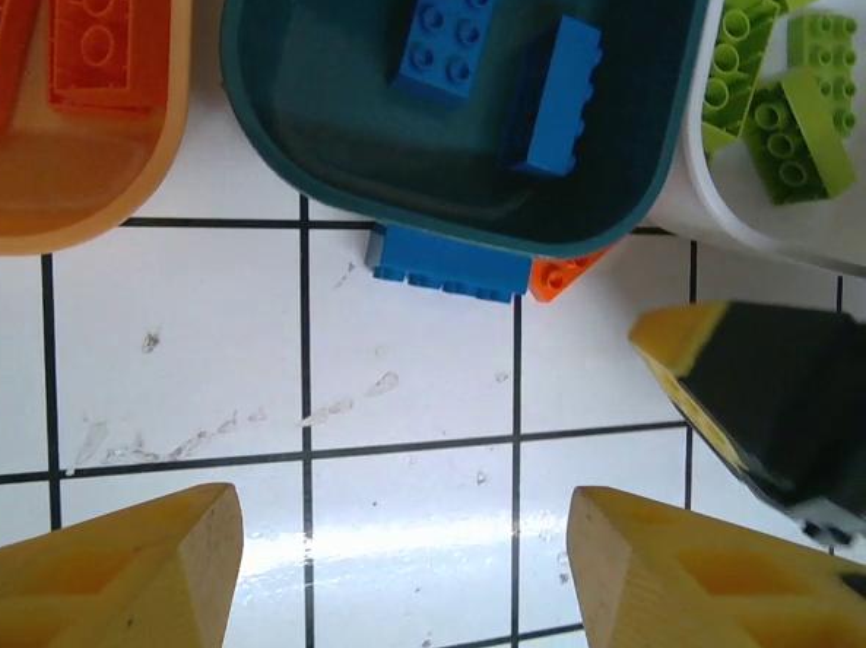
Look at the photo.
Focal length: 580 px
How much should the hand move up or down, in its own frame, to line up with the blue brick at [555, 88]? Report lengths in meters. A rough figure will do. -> up 0.05 m
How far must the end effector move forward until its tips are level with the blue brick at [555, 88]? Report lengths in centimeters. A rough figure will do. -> 18 cm
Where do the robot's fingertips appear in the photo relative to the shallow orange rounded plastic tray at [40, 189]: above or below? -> below
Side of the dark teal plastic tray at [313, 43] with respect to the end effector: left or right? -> left
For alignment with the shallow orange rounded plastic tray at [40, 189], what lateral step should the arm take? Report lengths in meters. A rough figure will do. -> left 0.14 m
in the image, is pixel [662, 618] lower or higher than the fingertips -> lower
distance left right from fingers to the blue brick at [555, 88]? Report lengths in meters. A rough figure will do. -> right 0.06 m
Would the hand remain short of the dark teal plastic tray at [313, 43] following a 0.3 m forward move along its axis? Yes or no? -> no
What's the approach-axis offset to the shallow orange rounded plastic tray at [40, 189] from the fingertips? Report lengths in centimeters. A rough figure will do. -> 14 cm
